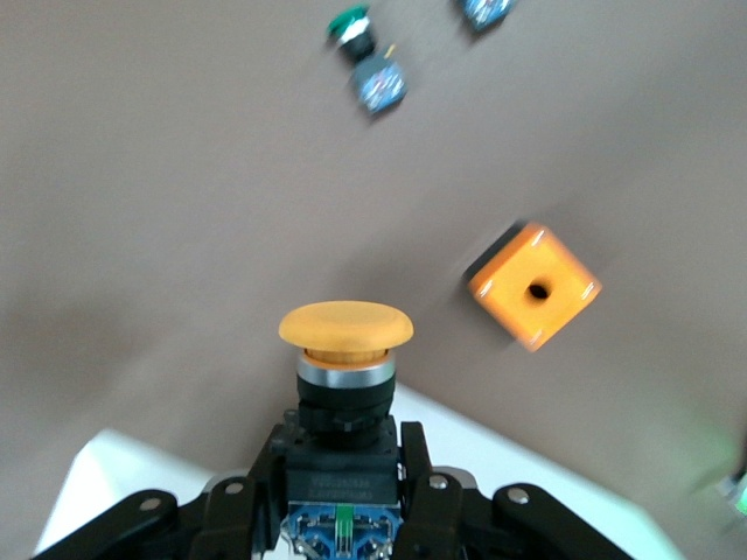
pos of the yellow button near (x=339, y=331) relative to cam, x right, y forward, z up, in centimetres [-1.0, 12.8, -1.4]
